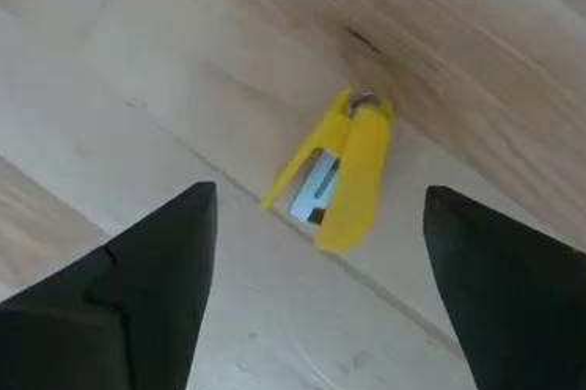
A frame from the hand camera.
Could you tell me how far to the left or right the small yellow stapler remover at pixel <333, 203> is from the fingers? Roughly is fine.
Right by 4 mm
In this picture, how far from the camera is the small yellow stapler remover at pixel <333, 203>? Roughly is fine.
About 127 mm
